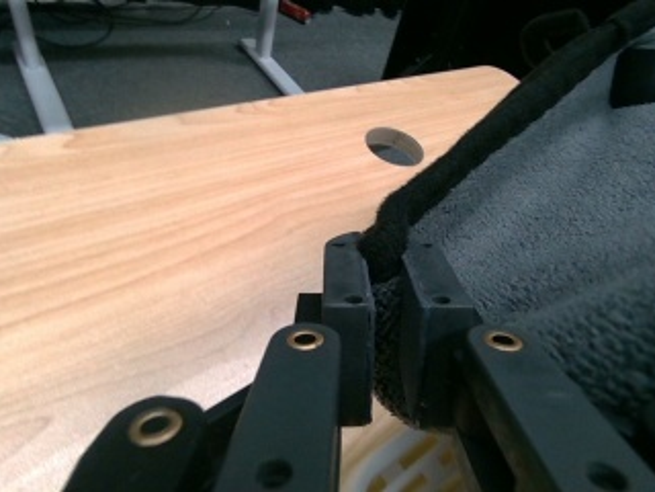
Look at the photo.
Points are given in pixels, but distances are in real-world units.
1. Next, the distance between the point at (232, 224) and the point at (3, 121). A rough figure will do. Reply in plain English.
121 cm
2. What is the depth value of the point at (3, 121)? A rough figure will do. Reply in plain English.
About 115 cm from the camera.
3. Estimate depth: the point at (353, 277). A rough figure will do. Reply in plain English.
Estimated at 9 cm.
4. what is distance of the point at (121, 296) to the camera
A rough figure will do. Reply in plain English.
Looks like 22 cm.
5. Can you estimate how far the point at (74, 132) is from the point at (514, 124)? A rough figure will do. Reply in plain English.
About 27 cm, straight-line.
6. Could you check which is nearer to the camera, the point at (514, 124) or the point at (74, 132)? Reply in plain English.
Going with the point at (514, 124).
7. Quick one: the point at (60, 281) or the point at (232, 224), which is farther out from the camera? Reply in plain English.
I think the point at (232, 224).
